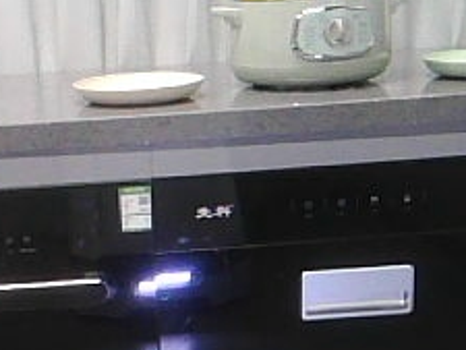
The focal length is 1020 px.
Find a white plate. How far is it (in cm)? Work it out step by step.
Position in the image: (160, 85)
Edge pixels: (75, 88), (197, 88)
Size in the image = 197 - 75 = 122 px
True size: about 18.3 cm
Distance from the camera = focal length * true size / size in the image = 1020 * 18.3 / 122 = 153.0 cm
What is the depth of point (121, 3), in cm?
194.2
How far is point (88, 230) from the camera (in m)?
1.44
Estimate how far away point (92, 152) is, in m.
1.41
